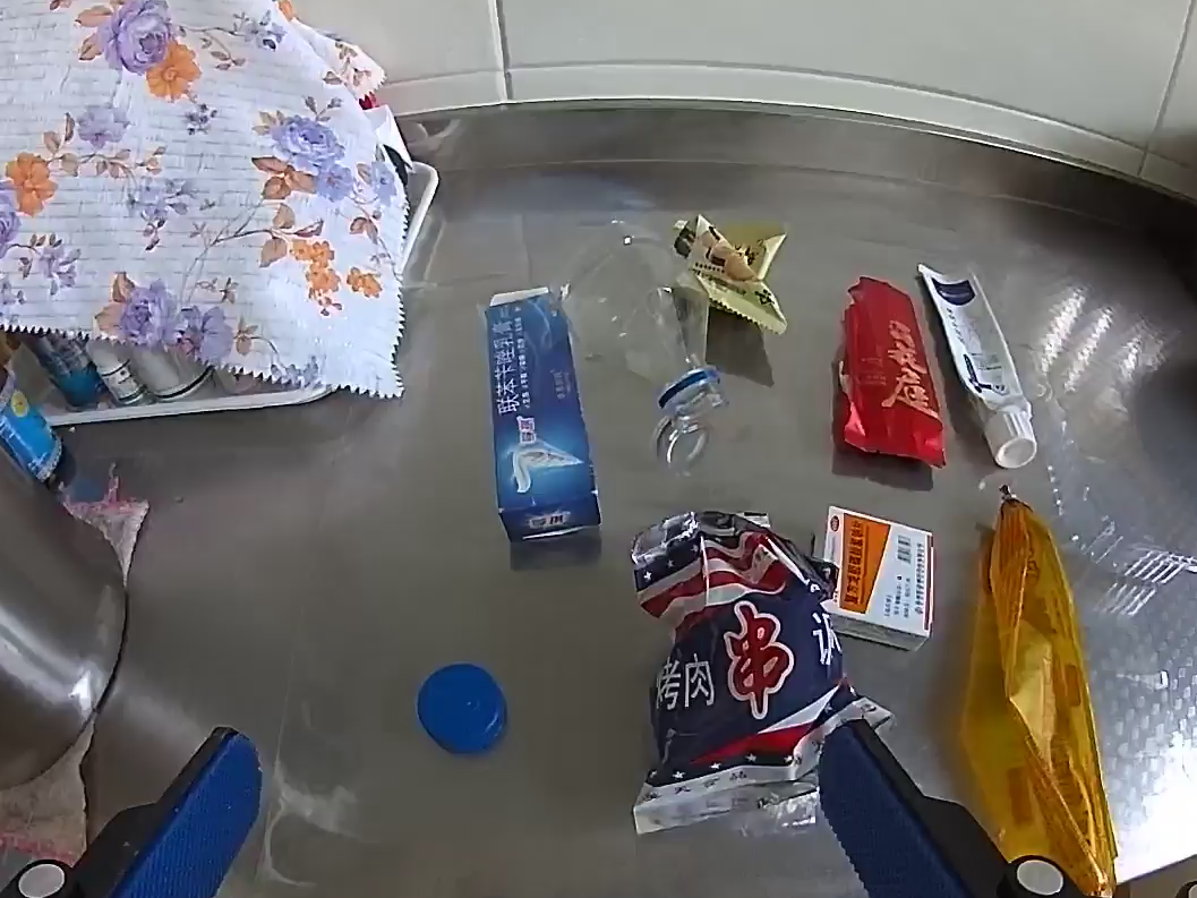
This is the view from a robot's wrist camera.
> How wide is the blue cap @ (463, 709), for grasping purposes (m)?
roughly 0.034 m
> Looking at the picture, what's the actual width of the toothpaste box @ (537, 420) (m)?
roughly 0.040 m
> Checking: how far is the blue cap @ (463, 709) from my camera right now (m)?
roughly 0.244 m
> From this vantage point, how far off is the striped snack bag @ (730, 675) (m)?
roughly 0.205 m
